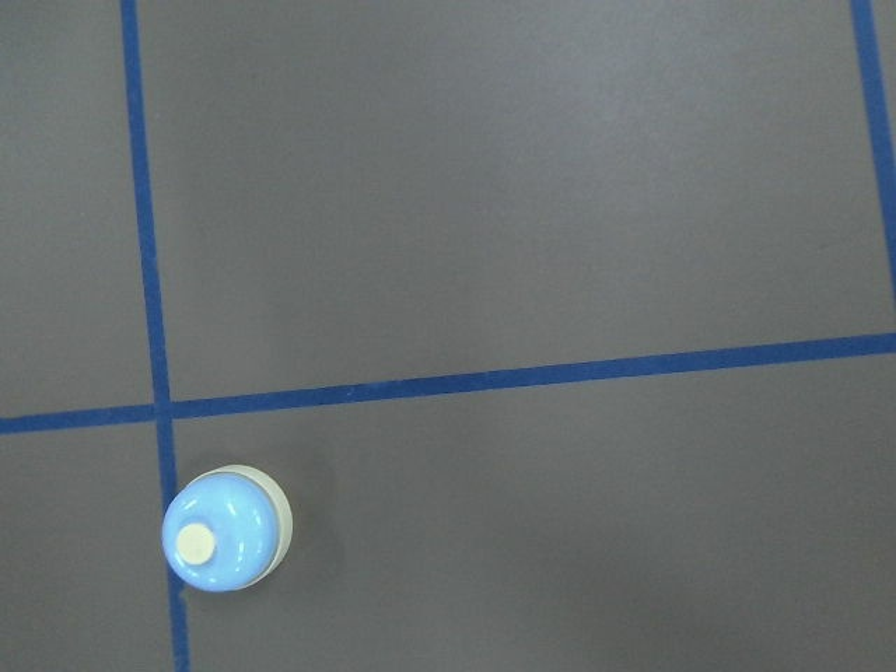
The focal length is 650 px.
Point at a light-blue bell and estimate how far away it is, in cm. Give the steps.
Pixel: (228, 521)
Edges: (185, 487), (269, 571)
Size in pixels = sqrt((269 - 185)**2 + (571 - 487)**2) = 119 px
Actual size ~ 6.1 cm
Depth = focal length * actual size / size in pixels = 650 * 6.1 / 119 = 33.3 cm
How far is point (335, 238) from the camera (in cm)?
35.6
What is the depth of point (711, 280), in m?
0.330
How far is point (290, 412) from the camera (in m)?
0.356
